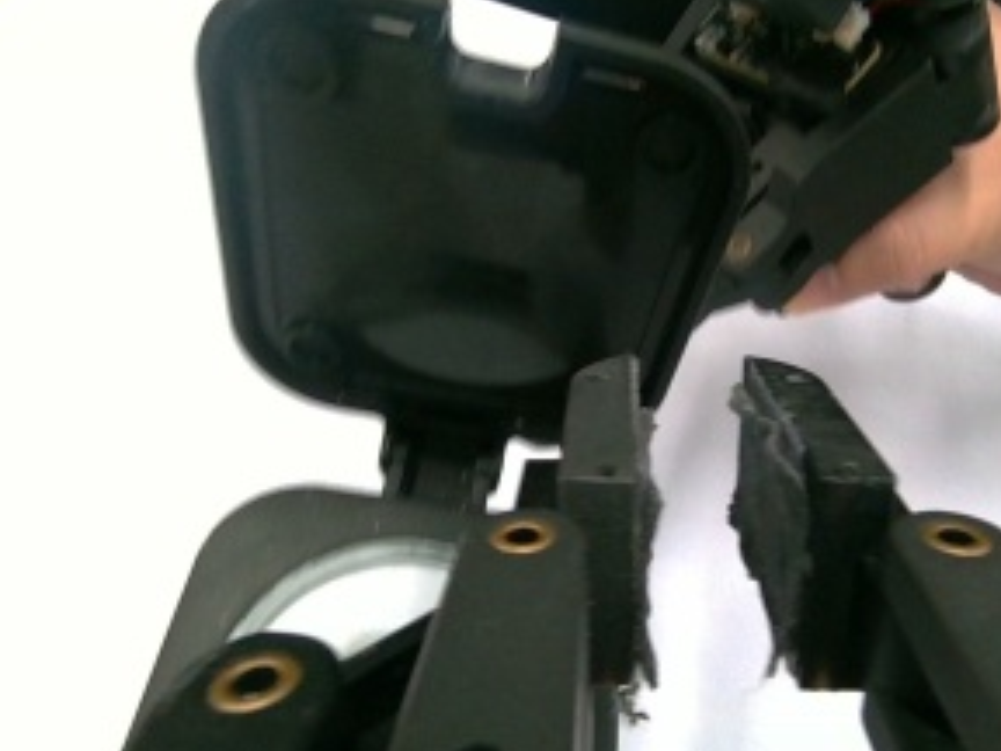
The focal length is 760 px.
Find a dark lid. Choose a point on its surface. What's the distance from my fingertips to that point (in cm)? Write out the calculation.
Where the fingertips would meet: pixel (683, 453), depth ~ 11.2 cm
Dark lid: pixel (474, 210), depth ~ 10.9 cm
Forward = object depth - fingertip depth = 10.9 - 11.2 = -0.3 cm
Right of the fingertips ~ -3.1 cm
Down from the fingertips ~ -3.5 cm
Distance = sqrt(forward**2 + right**2 + down**2) = sqrt((-0.3)**2 + (-3.1)**2 + (-3.5)**2) = 4.7 cm
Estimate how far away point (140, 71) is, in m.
0.309
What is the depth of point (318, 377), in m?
0.130
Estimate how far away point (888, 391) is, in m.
0.300
